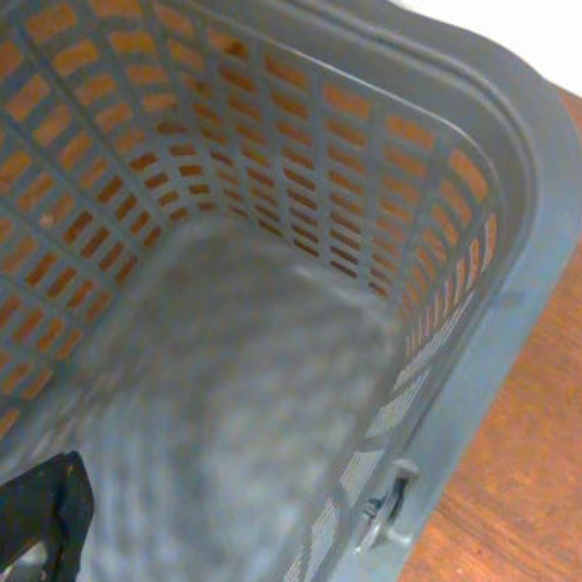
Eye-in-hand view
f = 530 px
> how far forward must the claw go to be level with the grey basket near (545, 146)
About 12.2 cm along the axis.
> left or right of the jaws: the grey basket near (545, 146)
Right, that's it.
